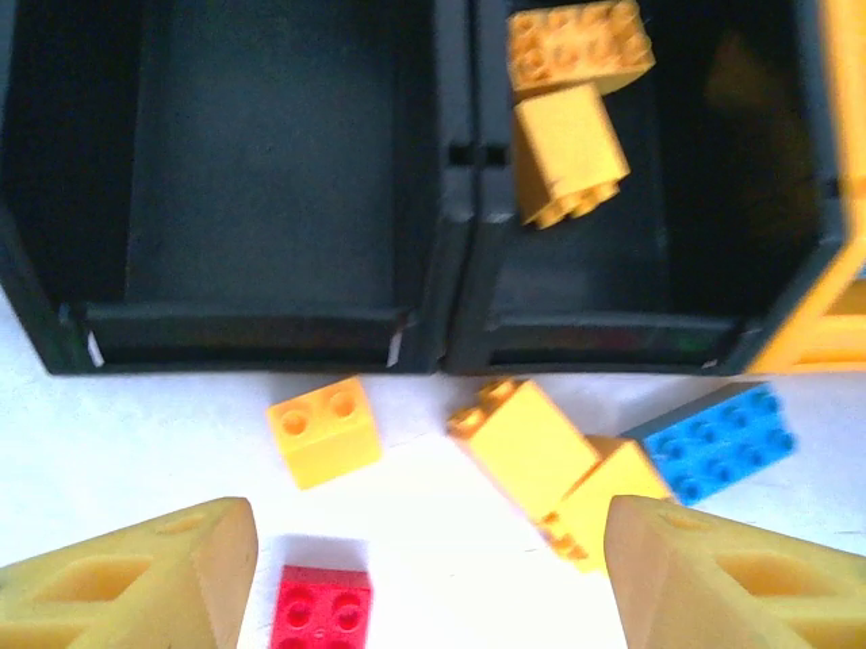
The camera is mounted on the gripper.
Right or left: which way to slide the gripper toward the yellow lego? Answer in JSON. Answer: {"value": "left"}
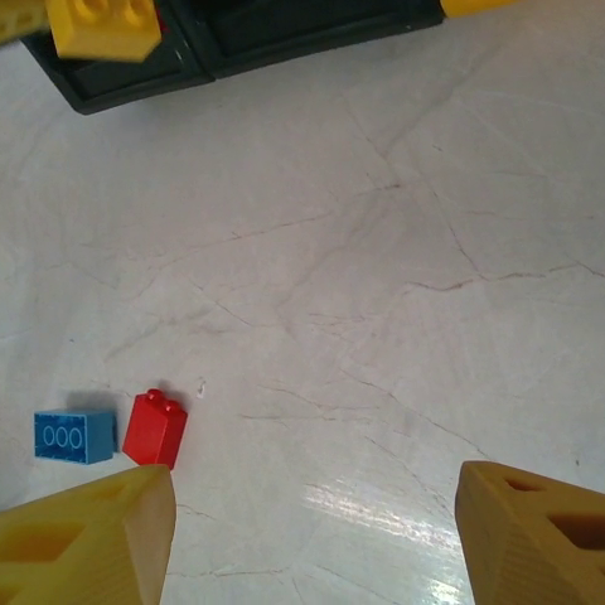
Right or left: which way to slide the gripper toward the red lego @ (154, 430)? Answer in JSON. Answer: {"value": "left"}
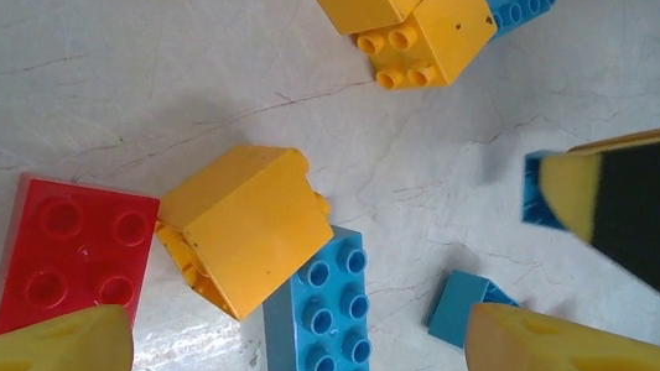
Right or left: which way to slide the gripper toward the tilted yellow lego @ (253, 226)? Answer in JSON. Answer: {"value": "left"}
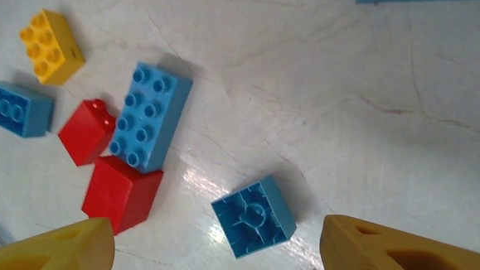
Right or left: which way to slide the gripper toward the upturned blue lego? Answer in JSON. Answer: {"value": "right"}
